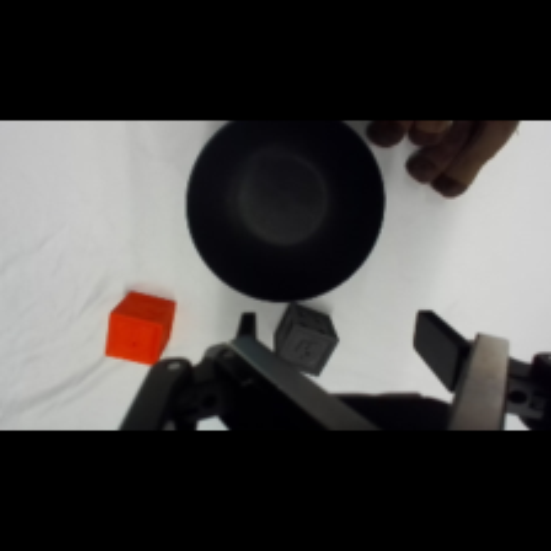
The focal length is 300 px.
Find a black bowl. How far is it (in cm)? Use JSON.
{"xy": [279, 210], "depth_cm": 32.4}
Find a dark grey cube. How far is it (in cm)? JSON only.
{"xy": [306, 340], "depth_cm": 32.9}
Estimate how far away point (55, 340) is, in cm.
37.2
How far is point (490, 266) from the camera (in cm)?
36.1
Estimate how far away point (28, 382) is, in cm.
39.2
